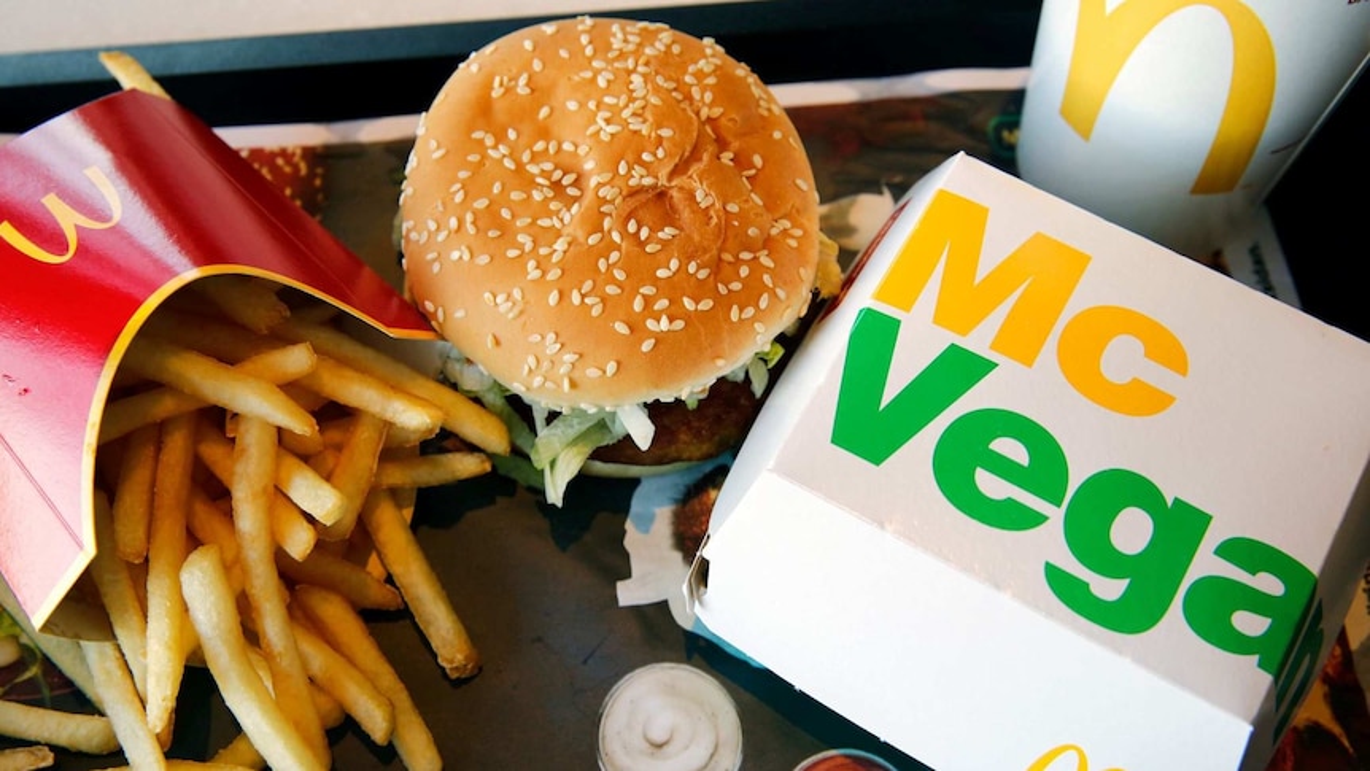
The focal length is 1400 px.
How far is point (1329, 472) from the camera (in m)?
0.28
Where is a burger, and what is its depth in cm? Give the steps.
Pixel: (612, 240)
Edge pixels: (569, 21), (655, 469)
Size in the image = √((655 - 569)² + (469 - 21)²) = 456 px
True size ≈ 10.8 cm
Depth = focal length · true size / size in the image = 1400 · 10.8 / 456 = 33.2 cm
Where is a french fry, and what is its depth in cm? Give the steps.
Pixel: (169, 569)
Edge pixels: (159, 732), (175, 417)
Size in the image = √((175 - 159)² + (732 - 417)²) = 315 px
True size ≈ 6.7 cm
Depth = focal length · true size / size in the image = 1400 · 6.7 / 315 = 29.8 cm
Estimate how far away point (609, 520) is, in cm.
37.3
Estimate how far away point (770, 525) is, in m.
0.29
